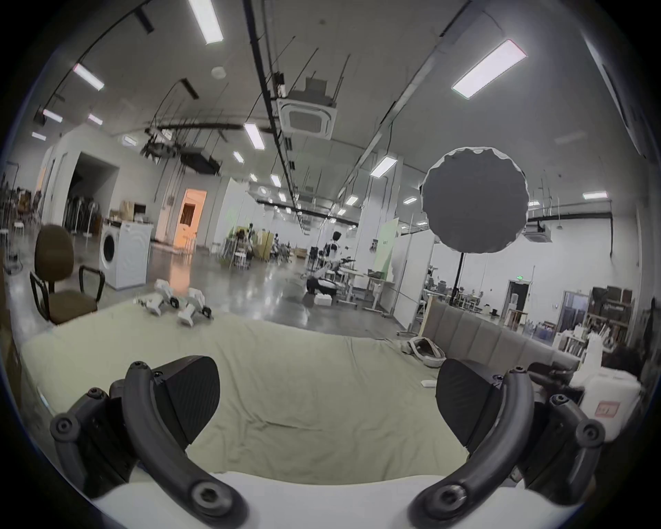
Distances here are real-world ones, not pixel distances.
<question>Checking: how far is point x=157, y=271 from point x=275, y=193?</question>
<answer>19.5 feet</answer>
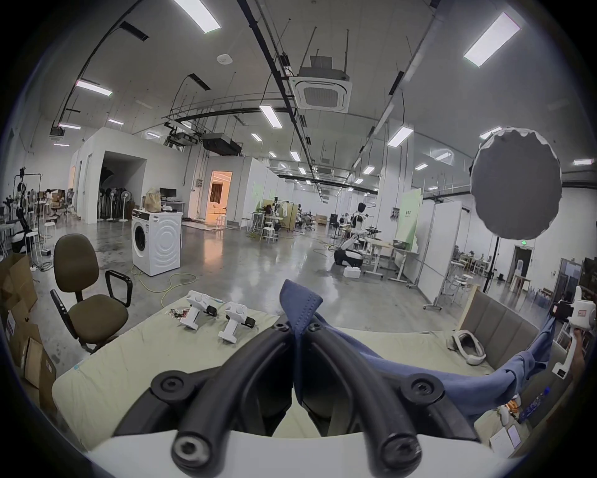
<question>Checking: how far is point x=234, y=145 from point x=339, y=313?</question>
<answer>23.2 feet</answer>
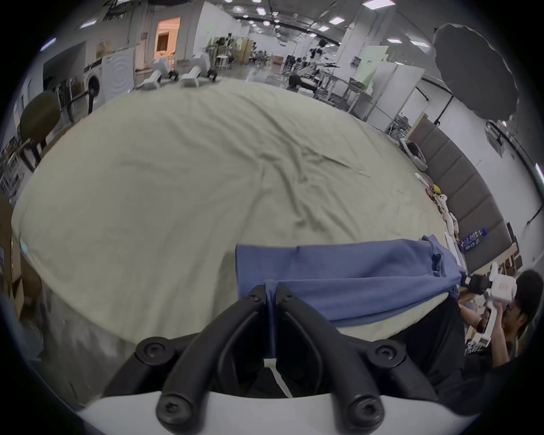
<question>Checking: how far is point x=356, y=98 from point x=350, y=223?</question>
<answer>14.5 feet</answer>
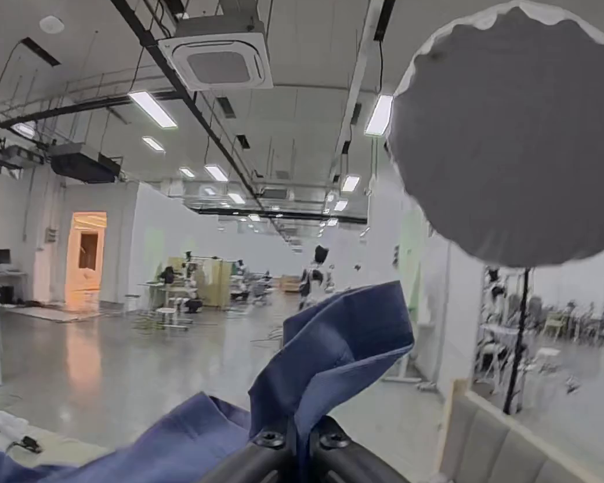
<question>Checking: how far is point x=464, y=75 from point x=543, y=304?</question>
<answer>31.4 feet</answer>
